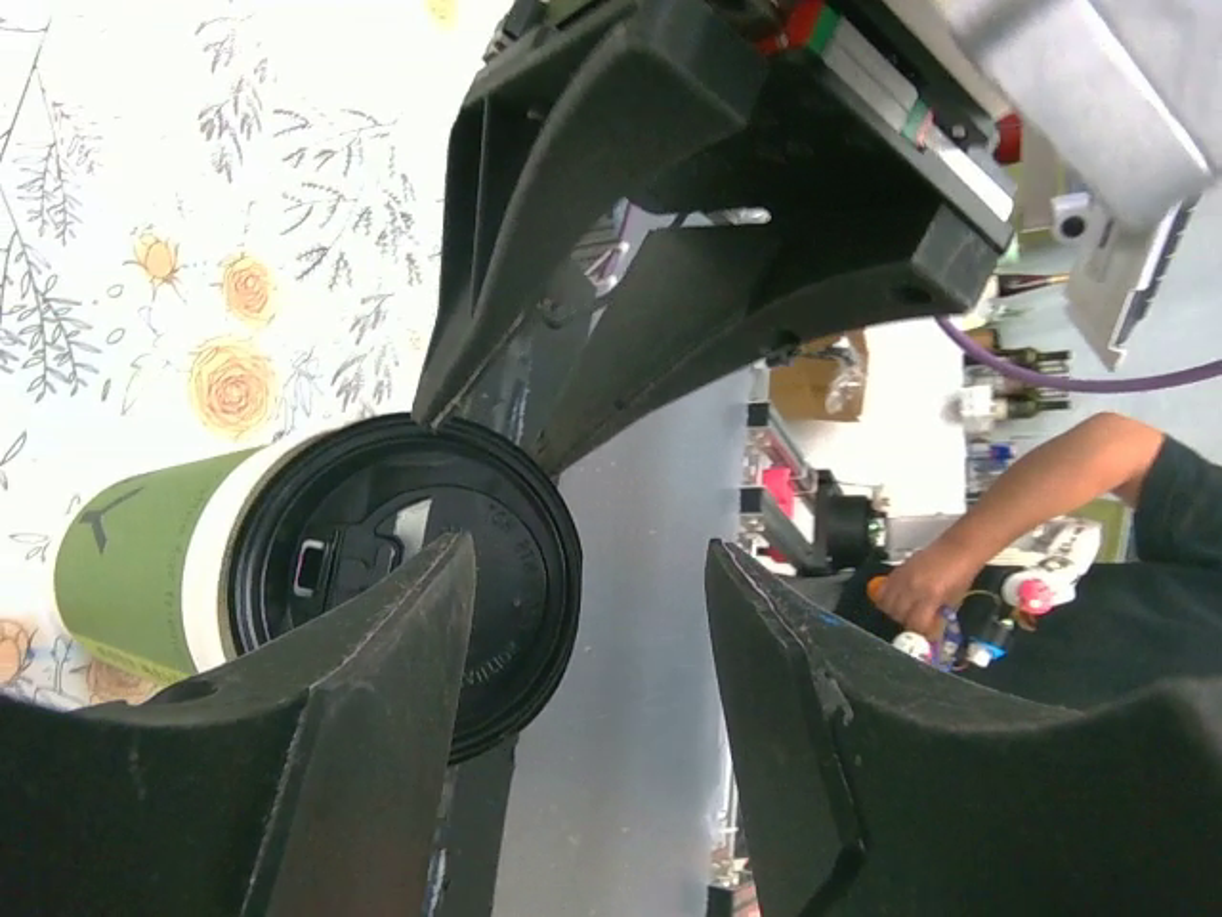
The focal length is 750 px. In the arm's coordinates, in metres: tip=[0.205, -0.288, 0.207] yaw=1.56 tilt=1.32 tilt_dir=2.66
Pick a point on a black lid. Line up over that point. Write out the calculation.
Black lid: pixel (333, 524)
Going straight down, the gripper lands at: (314, 560)
Gap right in the image ≈ 0.005 m
Gap up in the image ≈ 0.009 m
Image right, in the arm's axes = (cos(yaw), sin(yaw)) = (cos(1.56), sin(1.56)) = (0.011, 1.000)
Image up, in the arm's axes = (-sin(yaw), cos(yaw)) = (-1.000, 0.011)
Move = gap right × image right + gap up × image up = 0.005 × (0.011, 1.000) + 0.009 × (-1.000, 0.011) = (-0.009, 0.005) m
Target = tip + move = (0.205, -0.288) + (-0.009, 0.005) = (0.196, -0.283) m
Distance to move = √((-0.009)² + 0.005²) = 0.010 m
Already lined up (within 0.02 m)? 0.010 < 0.02, so yes
